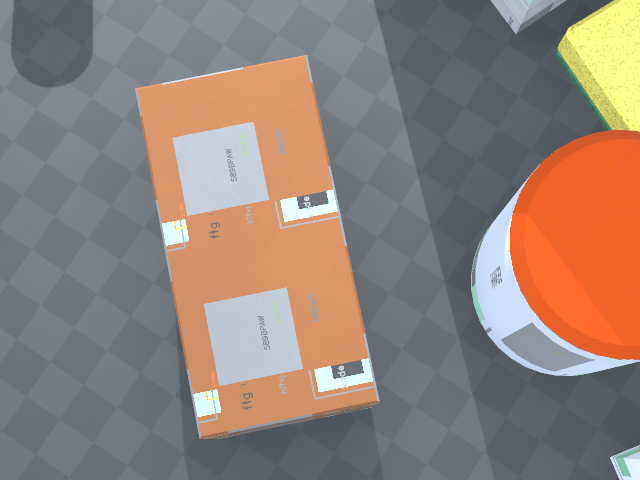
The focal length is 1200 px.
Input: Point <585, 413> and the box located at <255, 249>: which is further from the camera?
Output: point <585, 413>
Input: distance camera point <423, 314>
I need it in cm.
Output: 48.3
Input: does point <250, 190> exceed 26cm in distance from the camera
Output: yes
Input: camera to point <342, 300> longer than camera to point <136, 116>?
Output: no
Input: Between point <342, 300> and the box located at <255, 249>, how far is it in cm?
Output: 3.4
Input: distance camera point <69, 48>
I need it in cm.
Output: 50.1
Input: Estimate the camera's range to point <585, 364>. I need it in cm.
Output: 40.9
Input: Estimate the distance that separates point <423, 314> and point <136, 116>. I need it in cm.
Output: 14.4
